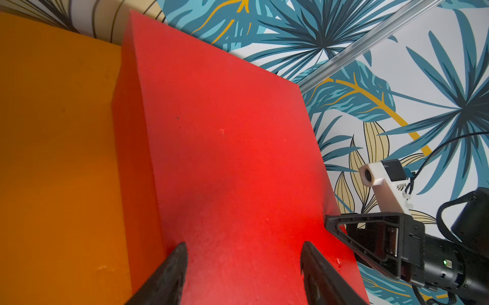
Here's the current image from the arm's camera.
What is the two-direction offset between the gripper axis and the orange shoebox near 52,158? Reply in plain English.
Getting the TCP in line with the orange shoebox near 52,158 takes 17.6 centimetres left and 1.3 centimetres up.

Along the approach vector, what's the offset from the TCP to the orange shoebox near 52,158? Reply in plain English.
Counting only the direction the gripper points, the orange shoebox near 52,158 is ahead of the jaw tips by 7.5 centimetres.

